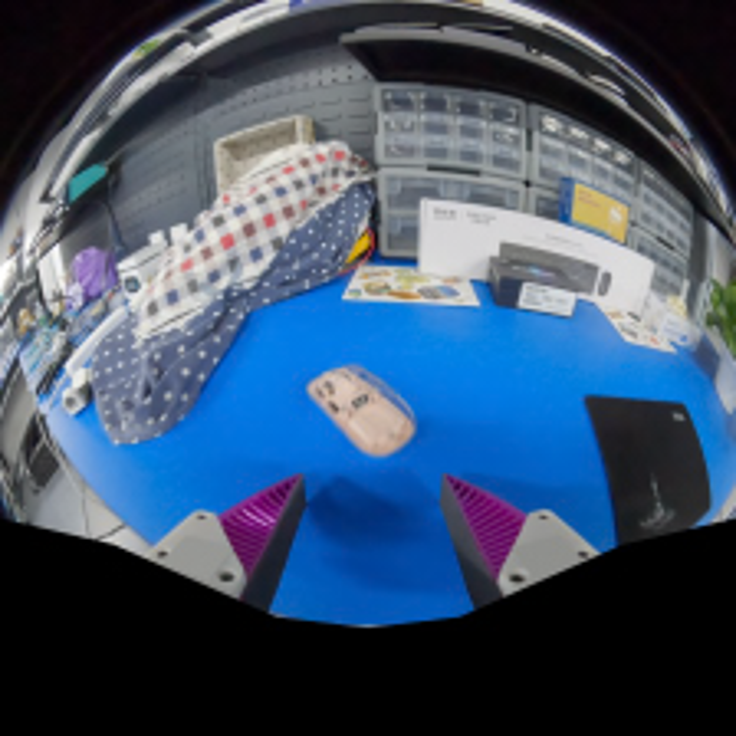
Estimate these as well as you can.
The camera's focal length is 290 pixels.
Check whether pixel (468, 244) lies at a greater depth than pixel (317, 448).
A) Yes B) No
A
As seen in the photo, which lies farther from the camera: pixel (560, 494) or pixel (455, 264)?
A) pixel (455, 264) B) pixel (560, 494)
A
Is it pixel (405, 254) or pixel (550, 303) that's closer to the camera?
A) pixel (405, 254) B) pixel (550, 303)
B
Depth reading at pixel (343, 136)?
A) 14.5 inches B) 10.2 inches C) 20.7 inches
C
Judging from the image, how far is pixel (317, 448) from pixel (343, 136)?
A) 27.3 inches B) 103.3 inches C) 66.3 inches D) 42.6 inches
A
